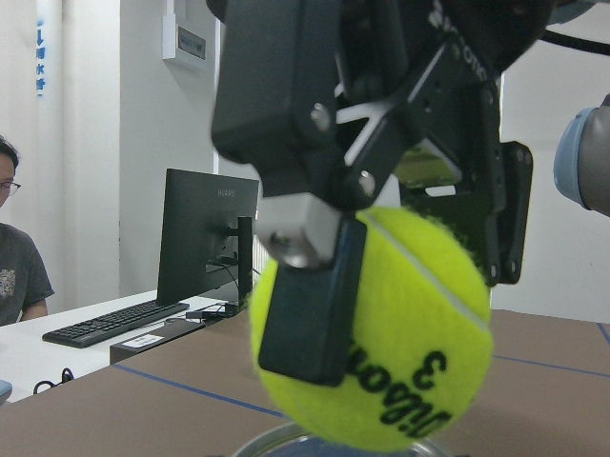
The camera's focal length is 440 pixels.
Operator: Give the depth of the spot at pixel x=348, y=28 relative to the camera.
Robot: 126 mm
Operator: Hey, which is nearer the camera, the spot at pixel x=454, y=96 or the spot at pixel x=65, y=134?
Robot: the spot at pixel x=454, y=96
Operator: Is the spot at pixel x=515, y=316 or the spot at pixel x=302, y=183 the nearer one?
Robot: the spot at pixel x=302, y=183
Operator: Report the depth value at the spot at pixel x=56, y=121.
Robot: 2320 mm
